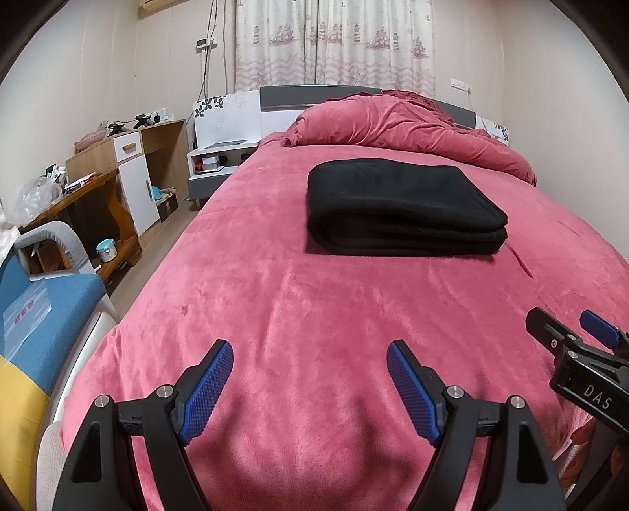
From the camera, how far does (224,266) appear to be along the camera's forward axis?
0.933 ft

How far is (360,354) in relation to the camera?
18.6 centimetres

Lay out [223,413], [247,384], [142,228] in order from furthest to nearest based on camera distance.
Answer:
[142,228] > [247,384] > [223,413]

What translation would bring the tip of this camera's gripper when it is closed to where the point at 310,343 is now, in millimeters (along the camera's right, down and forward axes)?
(1, 23, 65)

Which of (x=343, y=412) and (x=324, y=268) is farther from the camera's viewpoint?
(x=324, y=268)

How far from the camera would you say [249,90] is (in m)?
1.40

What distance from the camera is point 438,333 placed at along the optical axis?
0.20m

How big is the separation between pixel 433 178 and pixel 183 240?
419 mm

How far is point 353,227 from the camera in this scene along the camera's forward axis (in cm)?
26.7

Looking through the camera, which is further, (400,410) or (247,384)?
(247,384)

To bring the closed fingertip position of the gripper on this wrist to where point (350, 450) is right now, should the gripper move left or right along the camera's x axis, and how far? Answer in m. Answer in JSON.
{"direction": "right", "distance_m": 0.027}

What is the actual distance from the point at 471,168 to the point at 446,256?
95.4 centimetres

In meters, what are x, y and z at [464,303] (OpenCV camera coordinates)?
(0.171, 0.032, 0.226)

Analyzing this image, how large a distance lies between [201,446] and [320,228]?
0.24m

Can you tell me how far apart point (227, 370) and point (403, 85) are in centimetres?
217.2

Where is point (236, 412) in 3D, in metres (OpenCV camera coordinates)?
(-0.053, 0.099, 0.146)

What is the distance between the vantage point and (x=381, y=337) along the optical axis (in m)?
0.20

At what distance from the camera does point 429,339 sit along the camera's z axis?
7.59 inches

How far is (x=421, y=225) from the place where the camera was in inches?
10.20

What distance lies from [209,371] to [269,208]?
36.0cm

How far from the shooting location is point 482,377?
0.519ft

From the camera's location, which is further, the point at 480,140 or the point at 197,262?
the point at 480,140

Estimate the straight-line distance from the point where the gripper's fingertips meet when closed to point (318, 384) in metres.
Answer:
0.06

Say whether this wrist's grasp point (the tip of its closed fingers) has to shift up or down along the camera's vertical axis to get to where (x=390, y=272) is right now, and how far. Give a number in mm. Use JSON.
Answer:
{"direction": "up", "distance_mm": 37}

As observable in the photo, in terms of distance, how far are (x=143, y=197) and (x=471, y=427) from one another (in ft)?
5.32

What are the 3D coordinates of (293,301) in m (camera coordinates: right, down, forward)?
(-0.016, 0.027, 0.235)

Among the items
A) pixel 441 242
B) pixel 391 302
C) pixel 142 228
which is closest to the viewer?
pixel 391 302
